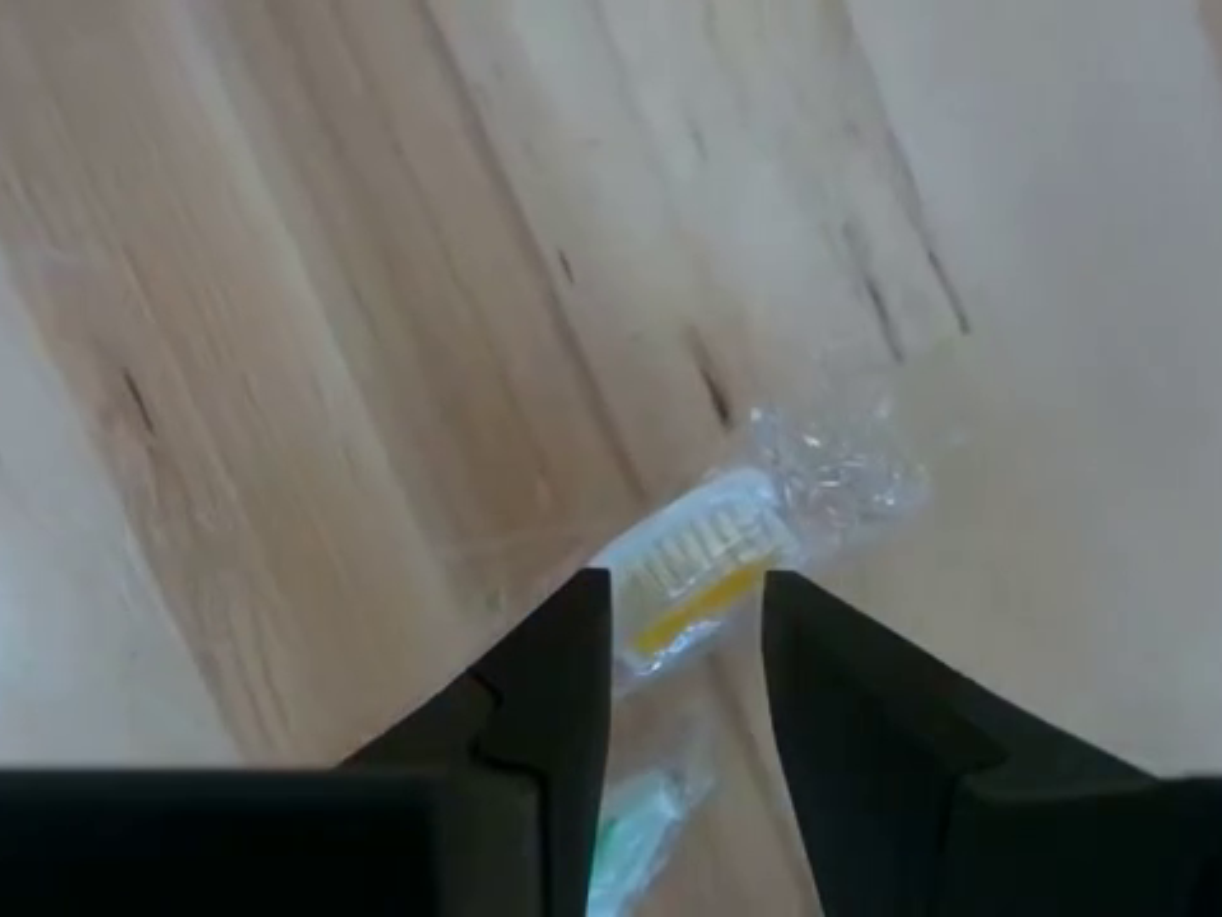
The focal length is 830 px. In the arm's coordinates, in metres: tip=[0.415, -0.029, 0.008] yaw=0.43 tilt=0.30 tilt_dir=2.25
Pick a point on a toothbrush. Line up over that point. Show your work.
Toothbrush: at (716, 541)
Where the gripper would land: (687, 578)
Offset right in the image ≈ 0.005 m
Offset up in the image ≈ 0.006 m
Image right, in the arm's axes = (cos(yaw), sin(yaw)) = (cos(0.43), sin(0.43)) = (0.909, 0.417)
Image up, in the arm's axes = (-sin(yaw), cos(yaw)) = (-0.417, 0.909)
Move = offset right * image right + offset up * image up = 0.005 * (0.909, 0.417) + 0.006 * (-0.417, 0.909) = (0.002, 0.008) m
Goal = tip + move = (0.415, -0.029) + (0.002, 0.008) = (0.417, -0.021) m
Length of the move = sqrt(0.002^2 + 0.008^2) = 0.008 m
Already lined up (within 0.02 m)? 0.008 < 0.02, so yes
